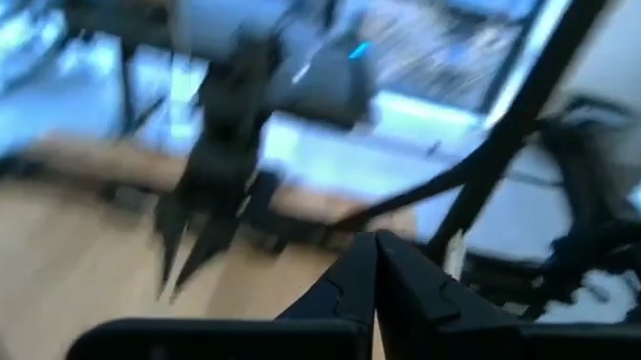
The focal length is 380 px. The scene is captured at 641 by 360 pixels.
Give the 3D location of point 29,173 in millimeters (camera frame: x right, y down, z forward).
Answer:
(-474, -10, 630)

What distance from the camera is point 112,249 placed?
55.4 cm

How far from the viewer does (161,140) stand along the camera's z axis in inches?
30.22

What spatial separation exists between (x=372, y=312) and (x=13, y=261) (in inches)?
24.19

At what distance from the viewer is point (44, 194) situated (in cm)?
60.7

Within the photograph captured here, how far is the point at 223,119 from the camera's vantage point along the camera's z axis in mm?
449

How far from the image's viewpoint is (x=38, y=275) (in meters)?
0.502

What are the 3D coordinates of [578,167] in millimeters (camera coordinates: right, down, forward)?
(470, -22, 652)

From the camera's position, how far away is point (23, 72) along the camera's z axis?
2.144 meters

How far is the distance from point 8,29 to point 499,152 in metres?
2.955

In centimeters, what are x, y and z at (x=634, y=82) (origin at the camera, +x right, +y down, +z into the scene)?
(180.0, -56.0, 203.2)

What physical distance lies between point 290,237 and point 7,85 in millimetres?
2159

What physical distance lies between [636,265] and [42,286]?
850 mm

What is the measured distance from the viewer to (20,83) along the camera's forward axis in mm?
2050

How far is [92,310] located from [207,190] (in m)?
0.234

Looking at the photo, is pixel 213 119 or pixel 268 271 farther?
pixel 268 271

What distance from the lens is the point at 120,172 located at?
2.185ft

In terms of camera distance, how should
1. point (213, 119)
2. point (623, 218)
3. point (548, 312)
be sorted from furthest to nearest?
1. point (548, 312)
2. point (623, 218)
3. point (213, 119)

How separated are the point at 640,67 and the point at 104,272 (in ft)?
8.742

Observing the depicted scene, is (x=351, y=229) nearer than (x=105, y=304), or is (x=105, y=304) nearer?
(x=105, y=304)

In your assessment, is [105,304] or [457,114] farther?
[457,114]

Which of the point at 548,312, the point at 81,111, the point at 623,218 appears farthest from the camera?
the point at 81,111

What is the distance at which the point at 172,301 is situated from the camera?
511 mm
